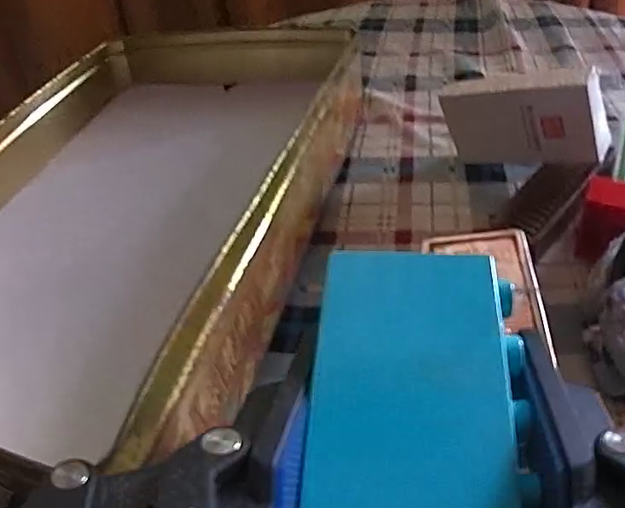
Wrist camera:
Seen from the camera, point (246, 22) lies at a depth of 71 cm.
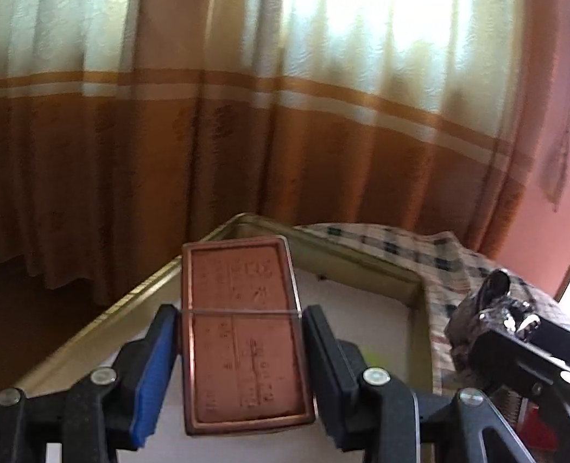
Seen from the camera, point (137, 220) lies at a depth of 69 cm.
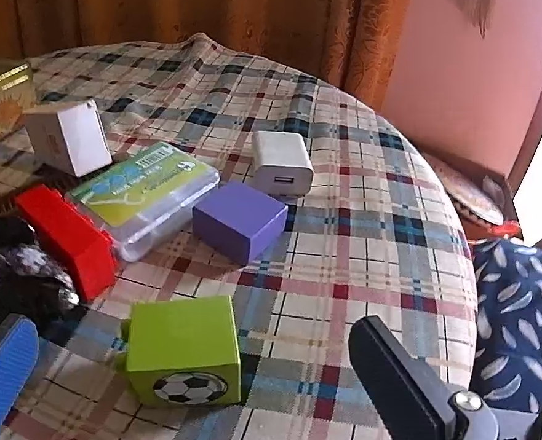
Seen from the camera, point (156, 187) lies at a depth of 20 cm.
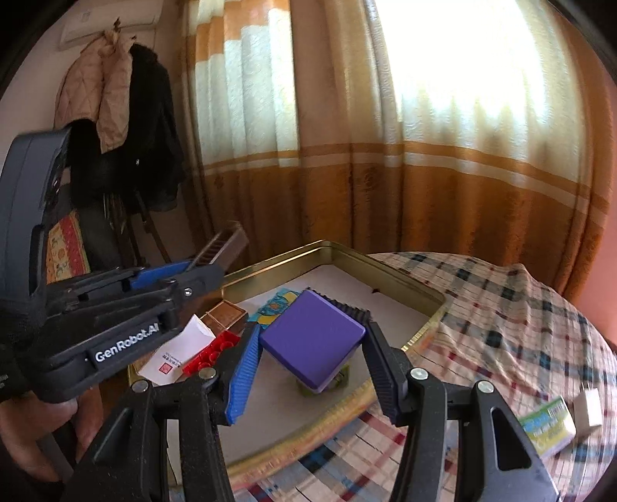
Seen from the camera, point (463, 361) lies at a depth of 19 cm.
